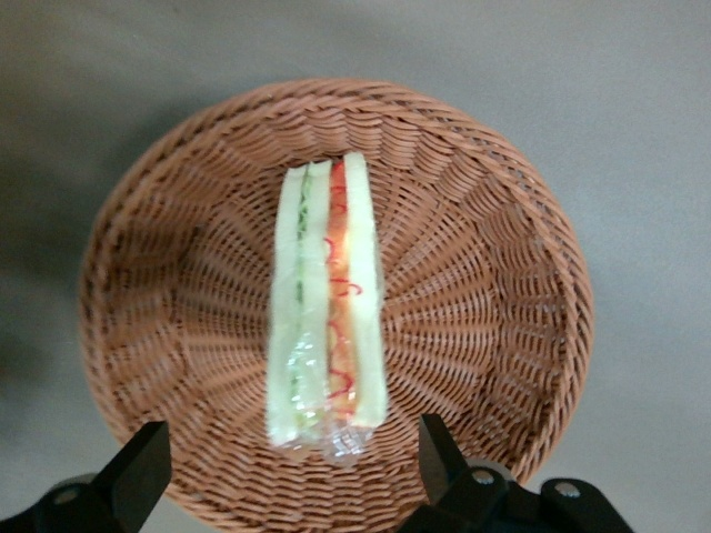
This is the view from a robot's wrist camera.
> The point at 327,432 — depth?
Roughly 17.2 cm.
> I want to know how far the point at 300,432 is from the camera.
Roughly 17.1 cm.
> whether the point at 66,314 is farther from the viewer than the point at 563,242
Yes.
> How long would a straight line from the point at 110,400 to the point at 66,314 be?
Roughly 8.3 cm.
